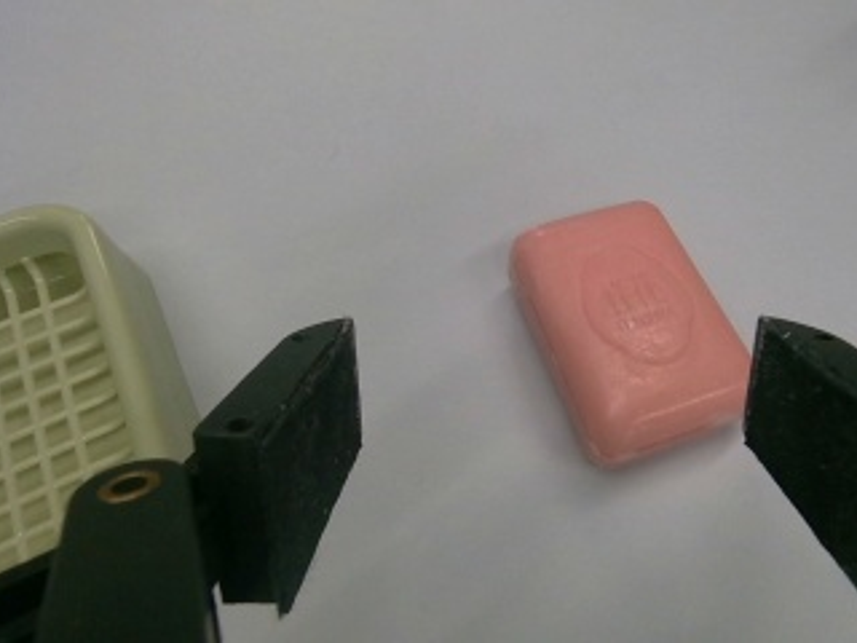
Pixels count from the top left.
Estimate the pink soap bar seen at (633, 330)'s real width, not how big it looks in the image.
0.052 meters
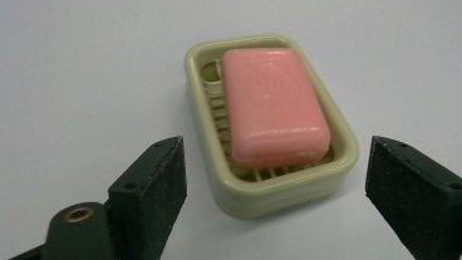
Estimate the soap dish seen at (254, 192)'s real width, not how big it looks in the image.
0.085 meters
